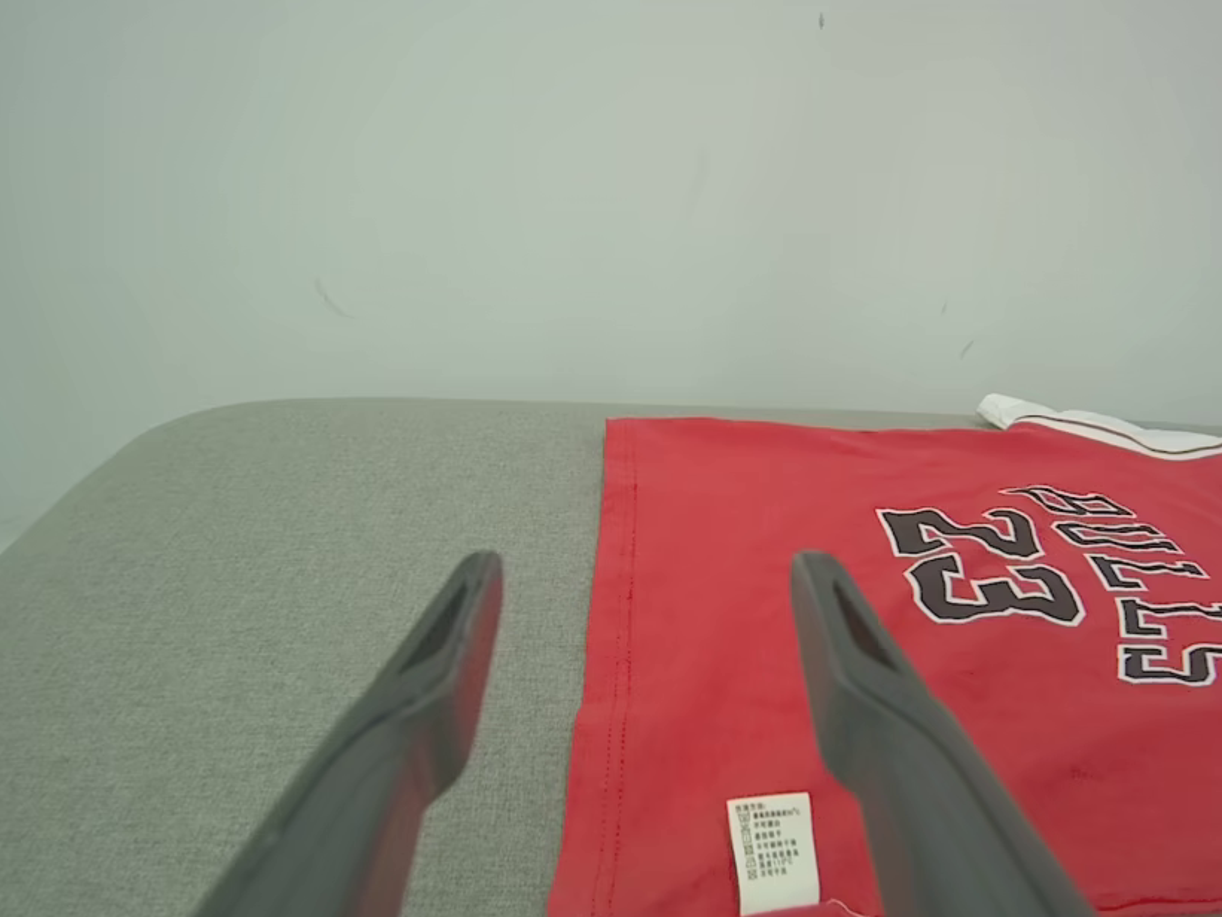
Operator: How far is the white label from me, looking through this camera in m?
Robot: The white label lies at roughly 0.214 m from the camera.
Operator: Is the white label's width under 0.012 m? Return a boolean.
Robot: false
